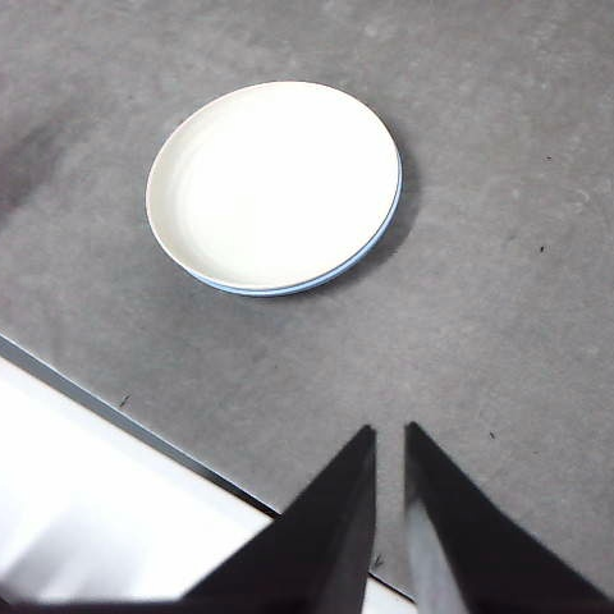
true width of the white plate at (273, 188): 7.8 inches.
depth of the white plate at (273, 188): 19.1 inches.
